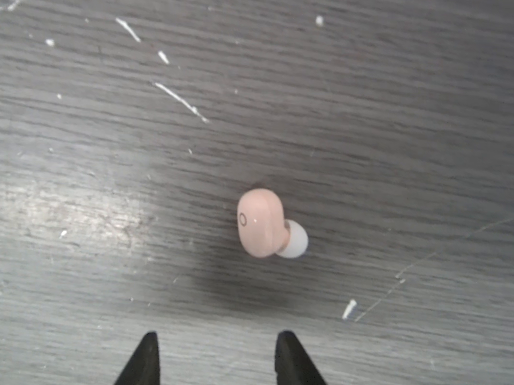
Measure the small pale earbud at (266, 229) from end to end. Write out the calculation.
Real size: about 2.5 cm
Opposite edges: (241, 197), (288, 257)
Size in the image = sqrt((288 - 241)^2 + (257 - 197)^2) = 76 px
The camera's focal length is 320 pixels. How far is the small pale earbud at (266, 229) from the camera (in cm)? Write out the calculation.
Distance from the camera = focal length * real size / size in the image = 320 * 2.5 / 76 = 10.5 cm
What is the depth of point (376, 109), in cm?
11.1
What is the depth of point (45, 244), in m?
0.12
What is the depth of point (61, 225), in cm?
11.7
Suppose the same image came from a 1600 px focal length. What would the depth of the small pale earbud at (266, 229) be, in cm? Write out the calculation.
Distance from the camera = focal length * real size / size in the image = 1600 * 2.5 / 76 = 52.6 cm
